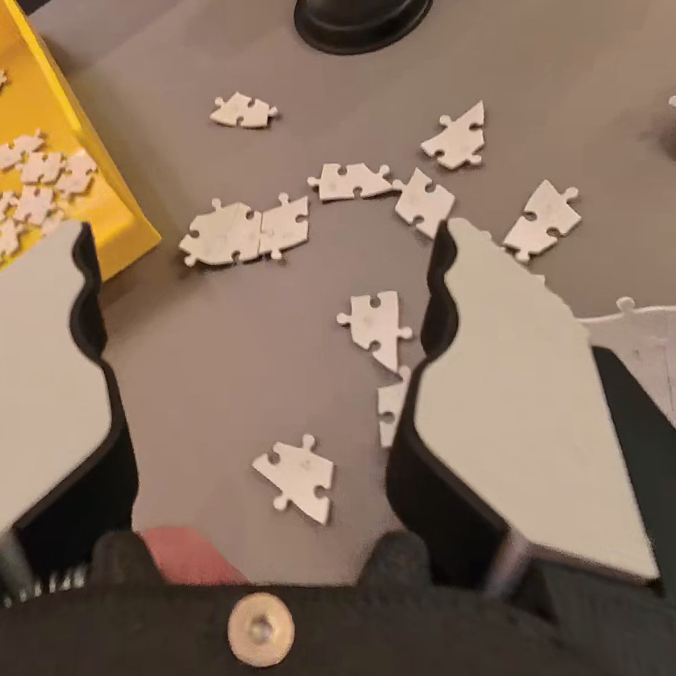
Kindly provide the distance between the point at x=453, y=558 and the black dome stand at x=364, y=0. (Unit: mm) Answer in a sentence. The direct distance between the point at x=453, y=558 and the black dome stand at x=364, y=0 works out to 340 millimetres.
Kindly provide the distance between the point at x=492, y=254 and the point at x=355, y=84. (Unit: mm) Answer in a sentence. The direct distance between the point at x=492, y=254 and the point at x=355, y=84 works out to 244 millimetres.
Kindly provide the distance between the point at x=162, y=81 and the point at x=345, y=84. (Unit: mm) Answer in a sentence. The direct distance between the point at x=162, y=81 and the point at x=345, y=84 works out to 134 millimetres.
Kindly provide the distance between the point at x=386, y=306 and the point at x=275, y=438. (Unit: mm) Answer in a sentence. The direct distance between the point at x=386, y=306 and the point at x=275, y=438 works out to 83 millimetres.
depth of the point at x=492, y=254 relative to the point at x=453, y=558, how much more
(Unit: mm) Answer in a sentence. Relative to the camera, the point at x=492, y=254 is deeper than the point at x=453, y=558 by 37 millimetres.
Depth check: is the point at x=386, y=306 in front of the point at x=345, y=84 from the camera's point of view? yep
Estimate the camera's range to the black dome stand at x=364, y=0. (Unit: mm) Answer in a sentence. The z-distance from the camera to the black dome stand at x=364, y=0 is 314 millimetres.
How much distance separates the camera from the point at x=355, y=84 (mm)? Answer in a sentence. The z-distance from the camera to the point at x=355, y=84 is 312 millimetres.
